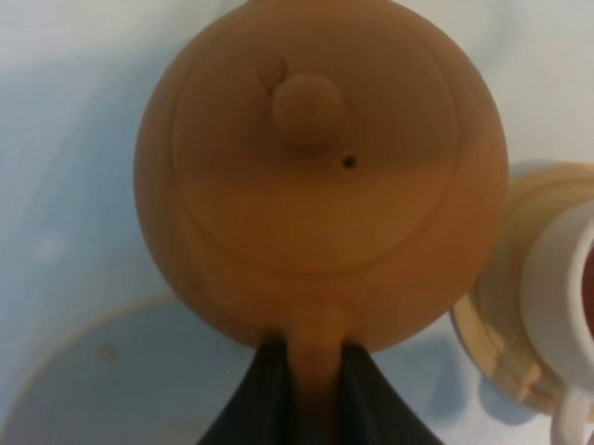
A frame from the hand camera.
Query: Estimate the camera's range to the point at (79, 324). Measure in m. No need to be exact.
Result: 0.16 m
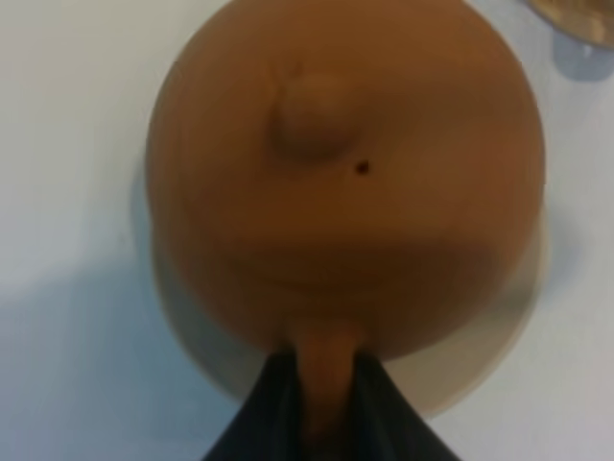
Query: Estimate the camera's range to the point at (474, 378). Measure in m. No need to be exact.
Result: 0.15 m
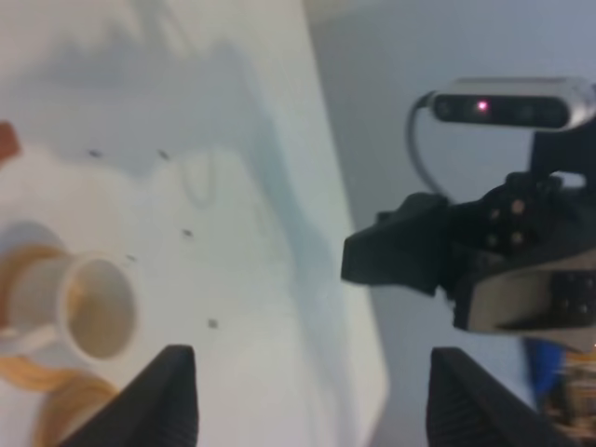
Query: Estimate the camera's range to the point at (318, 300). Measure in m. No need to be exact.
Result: 0.59 m
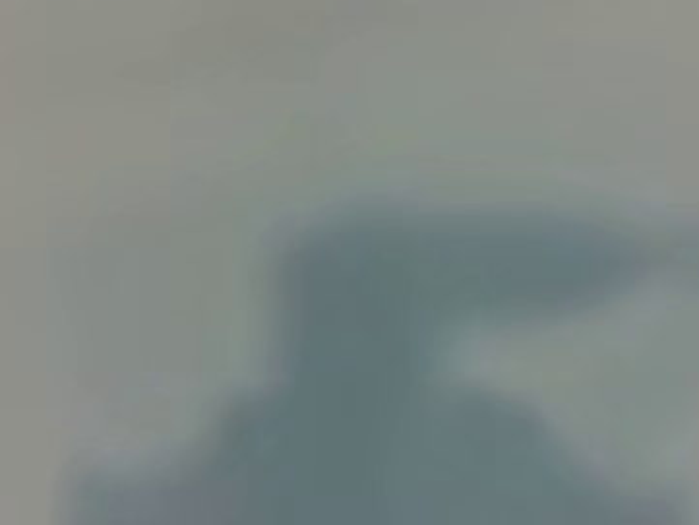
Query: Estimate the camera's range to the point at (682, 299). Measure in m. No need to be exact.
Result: 0.38 m
